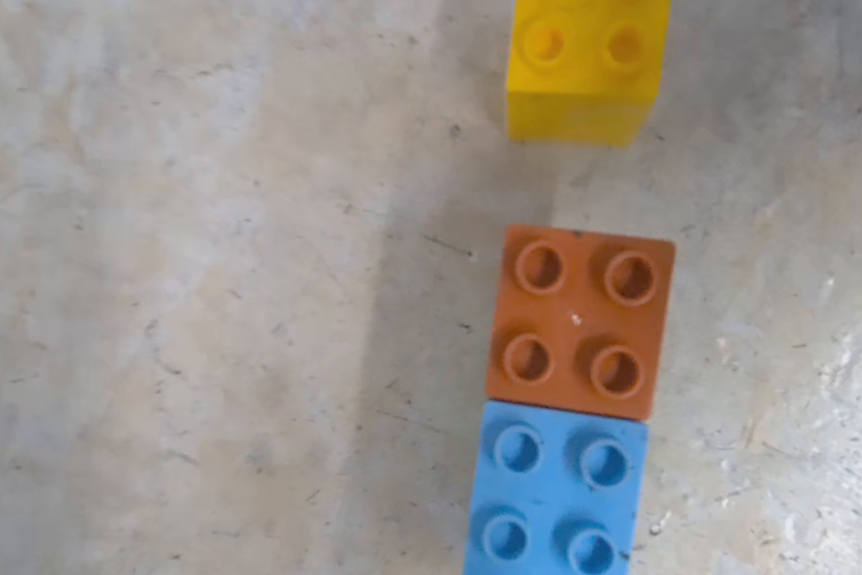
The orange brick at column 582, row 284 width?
It measures about 3.0 cm.
